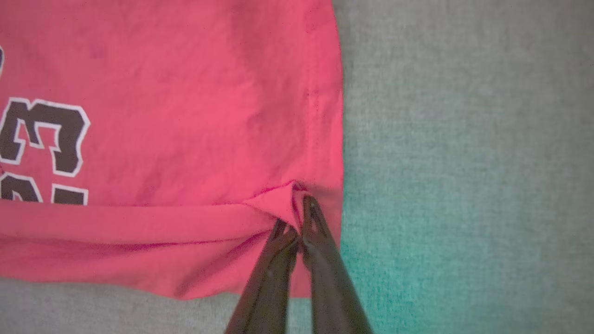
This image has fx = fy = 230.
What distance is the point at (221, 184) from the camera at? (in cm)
11.2 centimeters.
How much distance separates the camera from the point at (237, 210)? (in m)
0.105 meters.
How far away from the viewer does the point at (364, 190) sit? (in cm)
10.8 centimeters.
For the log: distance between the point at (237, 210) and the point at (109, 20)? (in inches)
5.0 inches.
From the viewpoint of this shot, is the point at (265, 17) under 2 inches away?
No.
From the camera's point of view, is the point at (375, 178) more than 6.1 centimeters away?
Yes.
